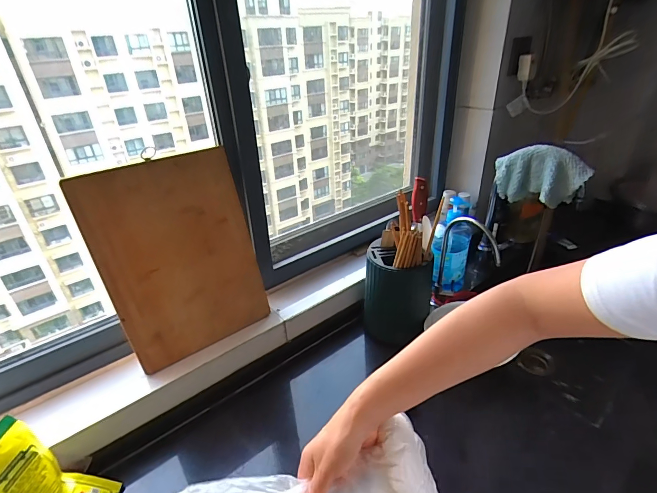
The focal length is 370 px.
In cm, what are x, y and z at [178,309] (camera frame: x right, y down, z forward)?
(-29.1, 12.2, 71.2)

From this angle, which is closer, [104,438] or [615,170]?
[104,438]

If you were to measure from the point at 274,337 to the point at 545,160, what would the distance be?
0.739 metres

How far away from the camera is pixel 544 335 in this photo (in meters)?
0.375

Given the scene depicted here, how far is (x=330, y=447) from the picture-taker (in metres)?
0.395

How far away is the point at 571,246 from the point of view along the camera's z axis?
1.198 metres

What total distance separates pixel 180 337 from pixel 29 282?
10.53 inches

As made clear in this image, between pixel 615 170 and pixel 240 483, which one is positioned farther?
pixel 615 170

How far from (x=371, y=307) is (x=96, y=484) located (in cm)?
58.9

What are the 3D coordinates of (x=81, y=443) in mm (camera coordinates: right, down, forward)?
(-413, 330, 616)

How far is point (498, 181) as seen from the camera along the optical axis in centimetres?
94.2

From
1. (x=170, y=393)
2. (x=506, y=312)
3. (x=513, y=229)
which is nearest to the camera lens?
(x=506, y=312)

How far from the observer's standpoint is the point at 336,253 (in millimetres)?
1012

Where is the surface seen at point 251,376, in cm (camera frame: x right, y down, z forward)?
(-17.2, 29.1, 82.7)

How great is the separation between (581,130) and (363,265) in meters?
0.796

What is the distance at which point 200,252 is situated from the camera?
0.736m

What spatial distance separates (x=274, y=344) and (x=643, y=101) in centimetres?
136.7

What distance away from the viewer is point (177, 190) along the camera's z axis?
69.5 cm

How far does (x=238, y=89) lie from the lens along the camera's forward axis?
66.9 cm

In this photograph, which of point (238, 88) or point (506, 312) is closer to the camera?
point (506, 312)

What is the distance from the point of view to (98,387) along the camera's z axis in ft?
2.406

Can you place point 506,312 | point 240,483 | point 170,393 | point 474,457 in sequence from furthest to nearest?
1. point 170,393
2. point 474,457
3. point 240,483
4. point 506,312

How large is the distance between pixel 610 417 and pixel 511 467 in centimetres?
23.5
